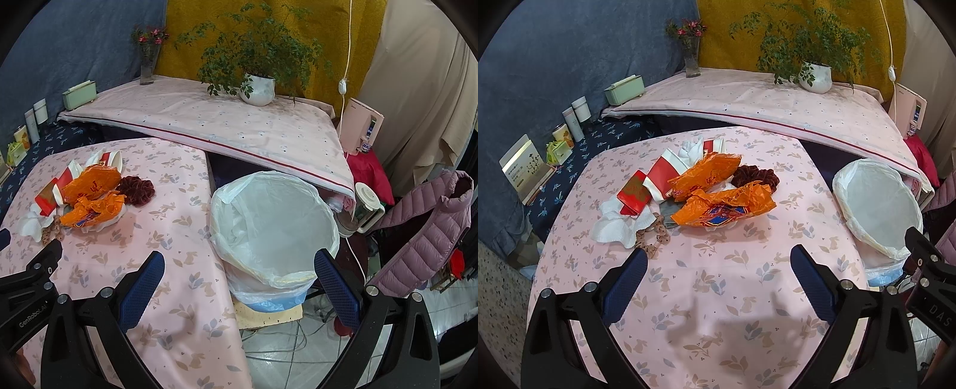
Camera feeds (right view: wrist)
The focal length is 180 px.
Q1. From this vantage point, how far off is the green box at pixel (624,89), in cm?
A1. Roughly 71.5 cm.

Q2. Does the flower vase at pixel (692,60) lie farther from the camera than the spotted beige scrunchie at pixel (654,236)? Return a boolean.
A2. True

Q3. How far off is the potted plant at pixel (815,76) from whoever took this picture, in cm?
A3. Roughly 57.5 cm.

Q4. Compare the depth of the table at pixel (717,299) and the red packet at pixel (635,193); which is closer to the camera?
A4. The table.

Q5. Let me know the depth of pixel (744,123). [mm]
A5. Roughly 503 mm.

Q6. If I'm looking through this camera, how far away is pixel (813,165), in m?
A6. Roughly 0.376 m.

